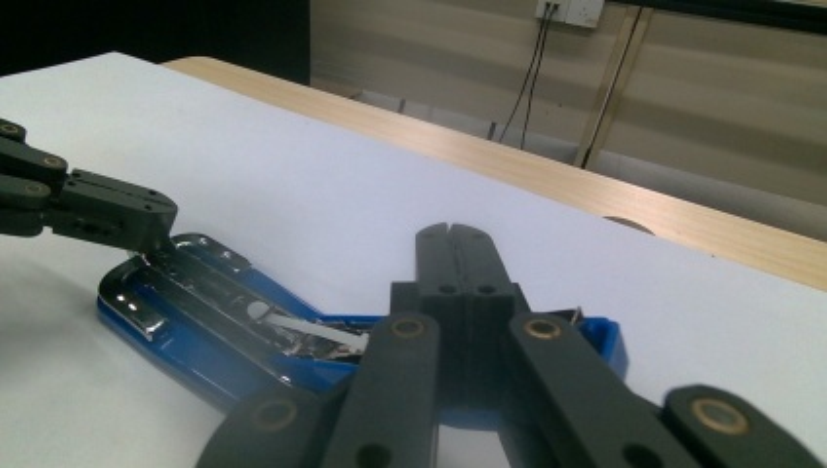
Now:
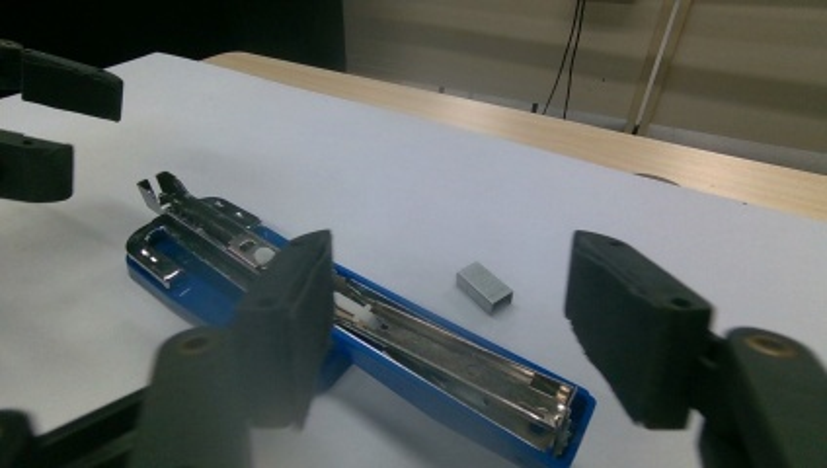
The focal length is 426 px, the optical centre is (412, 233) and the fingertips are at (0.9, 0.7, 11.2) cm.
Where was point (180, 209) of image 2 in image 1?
[167, 264]
